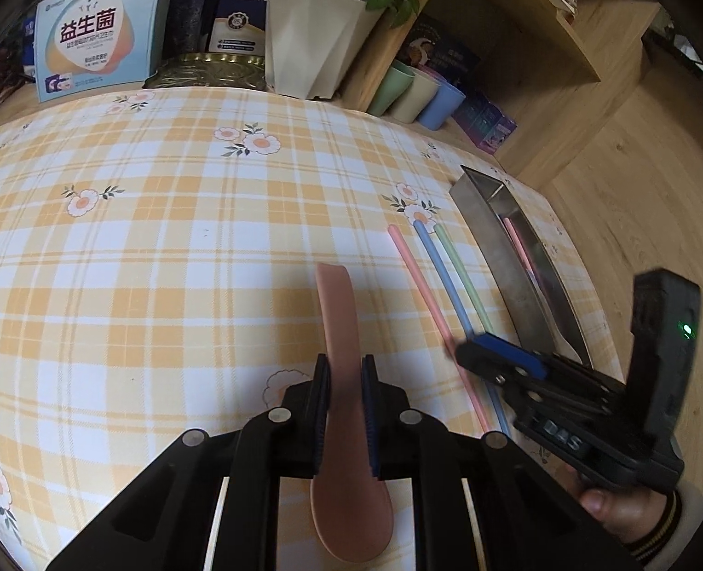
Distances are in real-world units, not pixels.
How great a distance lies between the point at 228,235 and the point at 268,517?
172 millimetres

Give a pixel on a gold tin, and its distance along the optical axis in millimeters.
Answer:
[208,71], 342 millimeters

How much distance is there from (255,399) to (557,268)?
480 mm

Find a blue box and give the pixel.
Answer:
(93, 39)

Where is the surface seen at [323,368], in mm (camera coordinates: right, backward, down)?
(-11, -109, 33)

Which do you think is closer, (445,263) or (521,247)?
(445,263)

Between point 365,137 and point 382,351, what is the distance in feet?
0.88

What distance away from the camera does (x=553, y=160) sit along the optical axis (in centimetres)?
49.7

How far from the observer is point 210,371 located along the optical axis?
133 millimetres

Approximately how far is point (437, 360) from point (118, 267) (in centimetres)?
22.9

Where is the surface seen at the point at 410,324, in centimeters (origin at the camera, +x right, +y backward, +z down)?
(4.3, -20.1, 2.8)

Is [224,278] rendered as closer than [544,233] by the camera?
Yes

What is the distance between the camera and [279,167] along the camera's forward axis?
232 mm

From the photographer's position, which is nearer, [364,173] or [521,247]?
[364,173]

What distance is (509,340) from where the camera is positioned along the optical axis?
23.9cm

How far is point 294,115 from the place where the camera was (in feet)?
0.96

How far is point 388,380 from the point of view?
0.17 metres

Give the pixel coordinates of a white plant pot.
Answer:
(314,43)

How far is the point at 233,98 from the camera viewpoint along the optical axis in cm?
27.1

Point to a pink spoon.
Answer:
(342, 315)

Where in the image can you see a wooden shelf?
(530, 53)

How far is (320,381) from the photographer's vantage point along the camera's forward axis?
9.9 centimetres
